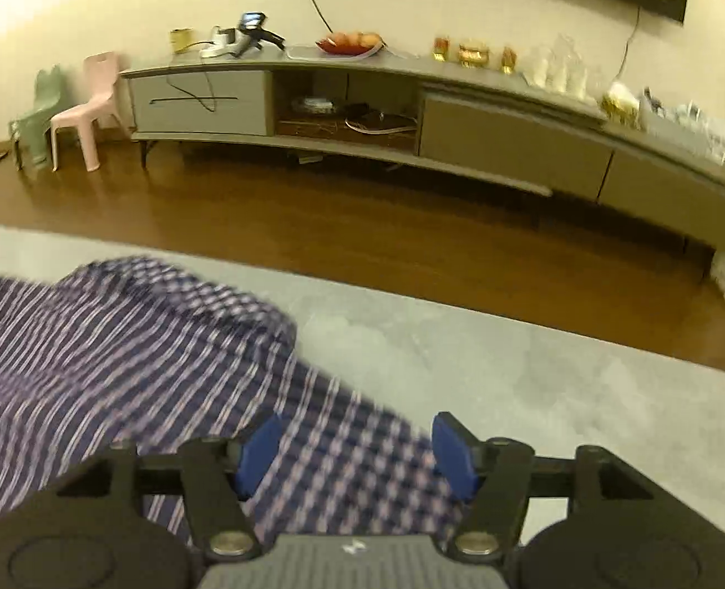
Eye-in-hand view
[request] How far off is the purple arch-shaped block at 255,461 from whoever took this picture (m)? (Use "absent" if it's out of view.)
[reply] absent
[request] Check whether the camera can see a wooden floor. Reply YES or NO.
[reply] YES
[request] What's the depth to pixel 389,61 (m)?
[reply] It's roughly 1.21 meters from the lens.
